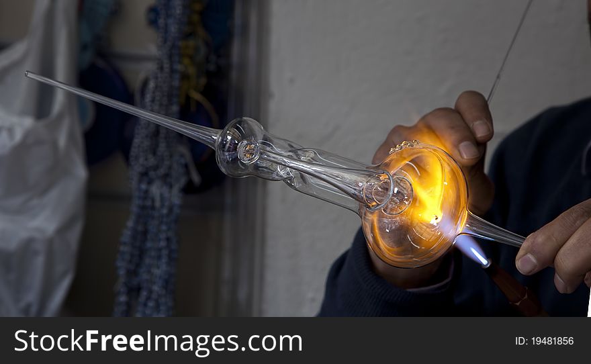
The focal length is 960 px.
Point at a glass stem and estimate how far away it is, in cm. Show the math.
Position in the image: (142, 113)
Edge pixels: (25, 73), (217, 139)
Apparent span = sqrt((217 - 25)**2 + (139 - 73)**2) = 203 px
True span ~ 14.2 cm
Distance from the camera = focal length * true span / apparent span = 960 * 14.2 / 203 = 67.2 cm
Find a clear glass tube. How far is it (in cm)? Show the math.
Position in the image: (375, 193)
Edge pixels: (26, 75), (523, 240)
Apparent span = sqrt((523 - 26)**2 + (240 - 75)**2) = 524 px
True span ~ 38.4 cm
Distance from the camera = focal length * true span / apparent span = 960 * 38.4 / 524 = 70.4 cm
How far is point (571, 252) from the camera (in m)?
0.651
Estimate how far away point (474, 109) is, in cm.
84.5
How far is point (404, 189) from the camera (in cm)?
71.0
